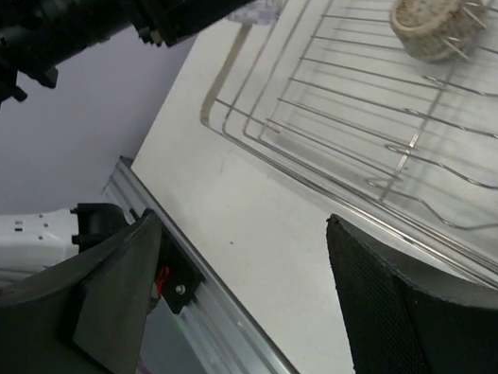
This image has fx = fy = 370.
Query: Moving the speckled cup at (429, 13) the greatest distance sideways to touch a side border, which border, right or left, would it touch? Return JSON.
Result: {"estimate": "left"}
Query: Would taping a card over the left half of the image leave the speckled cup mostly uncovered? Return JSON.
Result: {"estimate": "yes"}
